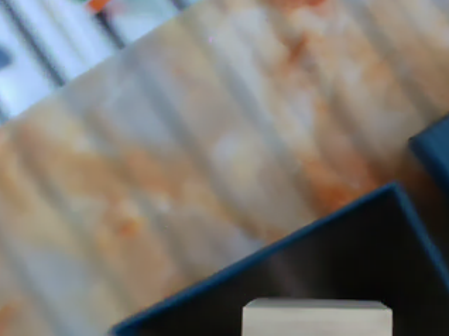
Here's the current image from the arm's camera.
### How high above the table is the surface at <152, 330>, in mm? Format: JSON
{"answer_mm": 53}

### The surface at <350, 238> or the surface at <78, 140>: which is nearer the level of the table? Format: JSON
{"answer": "surface at <78, 140>"}

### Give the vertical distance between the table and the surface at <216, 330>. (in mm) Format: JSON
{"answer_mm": 44}

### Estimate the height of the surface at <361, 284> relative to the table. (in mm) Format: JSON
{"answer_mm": 48}

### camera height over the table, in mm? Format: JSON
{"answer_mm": 347}

